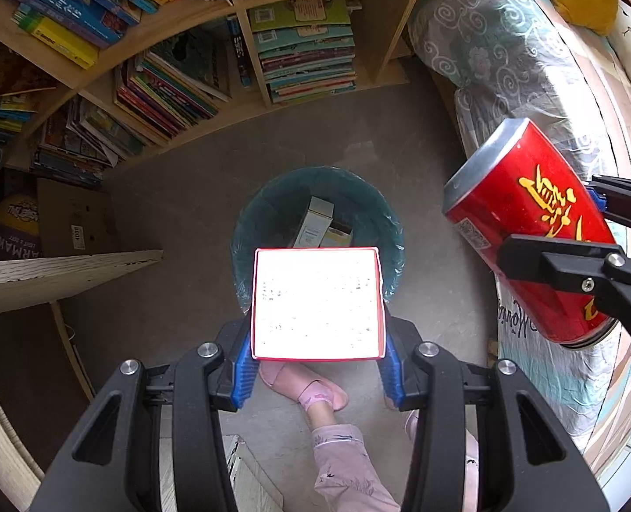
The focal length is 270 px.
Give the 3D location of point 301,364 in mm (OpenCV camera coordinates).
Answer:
(-35, 280, 659)

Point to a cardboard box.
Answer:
(76,221)

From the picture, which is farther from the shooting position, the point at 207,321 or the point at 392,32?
the point at 207,321

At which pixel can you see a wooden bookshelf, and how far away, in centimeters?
(212, 72), 52.2 centimeters

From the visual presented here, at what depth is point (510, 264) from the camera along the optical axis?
0.270ft

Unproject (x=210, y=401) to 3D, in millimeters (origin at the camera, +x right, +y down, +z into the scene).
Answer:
(-27, 39, 60)

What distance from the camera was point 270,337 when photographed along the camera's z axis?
0.277ft

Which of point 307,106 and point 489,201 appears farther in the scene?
point 307,106

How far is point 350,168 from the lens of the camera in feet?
2.070

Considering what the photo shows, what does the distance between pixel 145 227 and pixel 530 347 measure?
3.180 ft

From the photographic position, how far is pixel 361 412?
0.664 m

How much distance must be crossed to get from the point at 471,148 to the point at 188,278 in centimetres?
71.5

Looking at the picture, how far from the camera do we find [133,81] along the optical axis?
334 mm

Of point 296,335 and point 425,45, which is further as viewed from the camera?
point 425,45

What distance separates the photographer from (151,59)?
329mm

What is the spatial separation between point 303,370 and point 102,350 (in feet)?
2.109

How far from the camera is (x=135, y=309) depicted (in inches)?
24.46

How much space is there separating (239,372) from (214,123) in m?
0.687

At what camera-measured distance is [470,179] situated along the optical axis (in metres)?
0.089

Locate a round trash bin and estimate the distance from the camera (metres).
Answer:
[247, 234], 0.377 metres

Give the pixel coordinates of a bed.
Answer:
(536, 107)
